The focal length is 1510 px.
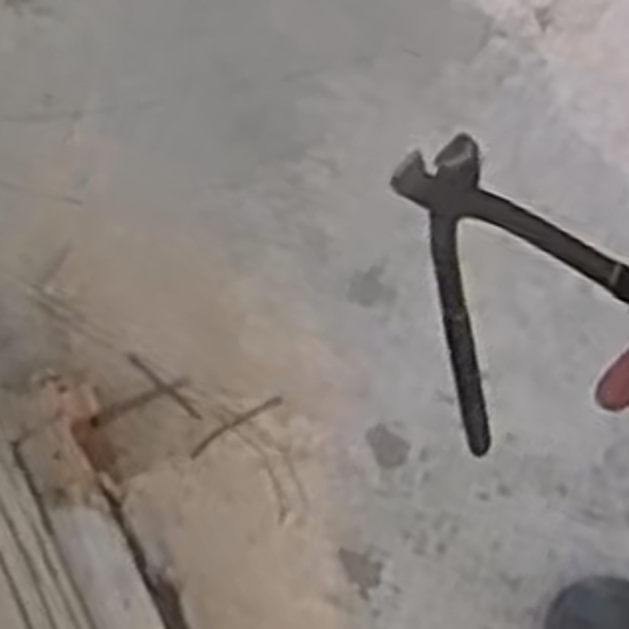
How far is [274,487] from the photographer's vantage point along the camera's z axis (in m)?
1.383

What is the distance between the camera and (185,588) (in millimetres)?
1346

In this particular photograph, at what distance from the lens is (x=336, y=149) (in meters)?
1.494

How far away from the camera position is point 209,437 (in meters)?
1.397

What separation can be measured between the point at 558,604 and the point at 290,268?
40.6cm

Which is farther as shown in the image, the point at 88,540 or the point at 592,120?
the point at 592,120

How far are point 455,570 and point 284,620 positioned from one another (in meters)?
0.158

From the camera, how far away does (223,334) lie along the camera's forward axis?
56.95 inches

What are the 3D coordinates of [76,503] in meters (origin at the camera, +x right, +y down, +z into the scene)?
(-0.204, 0.162, 1.330)

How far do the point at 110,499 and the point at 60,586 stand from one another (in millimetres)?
107

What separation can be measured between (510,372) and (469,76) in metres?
0.318

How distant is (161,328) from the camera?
1446 millimetres

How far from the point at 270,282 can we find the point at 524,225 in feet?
2.742

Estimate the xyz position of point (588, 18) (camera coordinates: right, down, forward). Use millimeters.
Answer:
(286, -309, 1552)

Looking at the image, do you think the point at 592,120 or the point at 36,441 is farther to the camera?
the point at 592,120

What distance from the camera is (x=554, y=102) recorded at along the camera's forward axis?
151.6cm

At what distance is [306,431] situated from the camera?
1.406 m

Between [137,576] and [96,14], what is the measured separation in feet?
1.907

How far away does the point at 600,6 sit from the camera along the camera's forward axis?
1.557 m

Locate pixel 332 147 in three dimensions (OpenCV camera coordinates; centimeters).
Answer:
(1.8, -16.5, 149.6)

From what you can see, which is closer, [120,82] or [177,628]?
[177,628]
